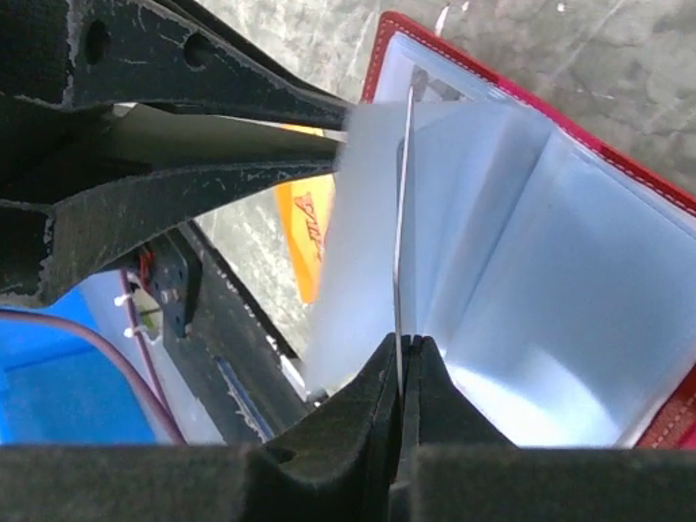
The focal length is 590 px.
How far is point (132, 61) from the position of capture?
11.8 cm

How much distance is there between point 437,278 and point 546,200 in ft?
0.14

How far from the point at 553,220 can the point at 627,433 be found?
2.46 inches

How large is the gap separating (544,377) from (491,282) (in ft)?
0.11

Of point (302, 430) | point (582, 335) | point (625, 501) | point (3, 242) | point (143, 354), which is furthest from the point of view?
point (143, 354)

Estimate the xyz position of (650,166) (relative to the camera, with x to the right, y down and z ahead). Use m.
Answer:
(0.077, -0.024, 0.141)

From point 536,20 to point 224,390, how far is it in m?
0.31

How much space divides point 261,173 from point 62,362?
0.53 metres

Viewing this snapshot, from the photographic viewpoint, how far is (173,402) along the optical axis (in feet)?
1.66

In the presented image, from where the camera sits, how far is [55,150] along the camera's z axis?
138 mm

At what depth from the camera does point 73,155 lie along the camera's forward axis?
5.40 inches

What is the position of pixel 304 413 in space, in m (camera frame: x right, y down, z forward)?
(-0.023, 0.083, 0.323)

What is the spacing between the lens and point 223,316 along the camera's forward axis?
1.275 ft

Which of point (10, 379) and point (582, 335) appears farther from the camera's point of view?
point (10, 379)

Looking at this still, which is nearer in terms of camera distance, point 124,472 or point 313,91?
point 124,472

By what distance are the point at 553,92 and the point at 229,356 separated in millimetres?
287

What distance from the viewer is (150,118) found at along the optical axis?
172 mm

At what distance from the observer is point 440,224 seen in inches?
6.88

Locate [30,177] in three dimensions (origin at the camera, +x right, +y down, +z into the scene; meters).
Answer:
(-0.060, -0.016, 0.122)

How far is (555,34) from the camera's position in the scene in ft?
0.52

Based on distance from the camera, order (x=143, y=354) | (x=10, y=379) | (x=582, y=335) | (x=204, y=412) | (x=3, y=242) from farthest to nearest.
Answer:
(x=10, y=379) → (x=143, y=354) → (x=204, y=412) → (x=582, y=335) → (x=3, y=242)

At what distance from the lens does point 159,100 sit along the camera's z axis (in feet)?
0.43

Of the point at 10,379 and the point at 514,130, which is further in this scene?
the point at 10,379
